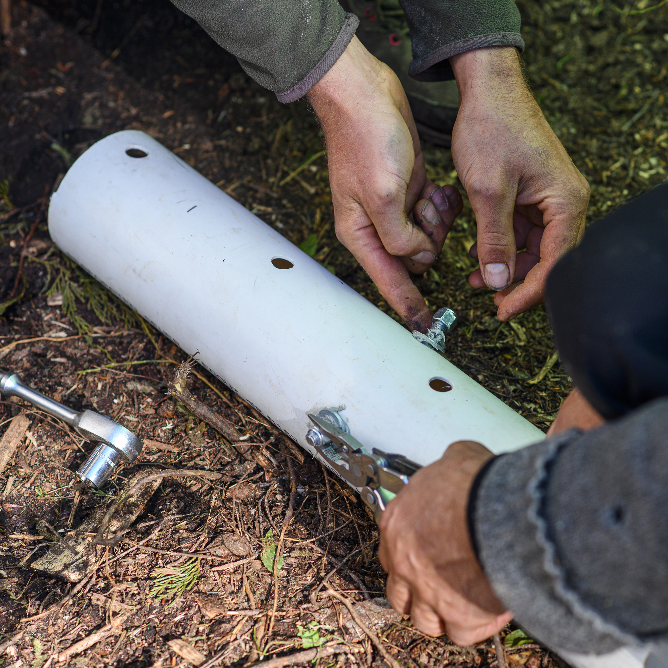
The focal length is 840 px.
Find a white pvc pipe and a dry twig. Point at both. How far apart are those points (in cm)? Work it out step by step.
White pvc pipe: at (262, 307), depth ≈ 55.4 cm
Dry twig: at (282, 537), depth ≈ 54.8 cm
Gap in the image plane ≈ 15.1 cm
Depth gap = 55.4 - 54.8 = 0.6 cm
Straight-line distance = √(gap in the image plane² + depth gap²) = √(15.1² + 0.6²) = 15.1 cm
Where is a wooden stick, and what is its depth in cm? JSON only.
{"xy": [5, 450], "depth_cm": 57.7}
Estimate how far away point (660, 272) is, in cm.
39.3
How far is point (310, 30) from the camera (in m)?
0.570
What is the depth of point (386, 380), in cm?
53.0
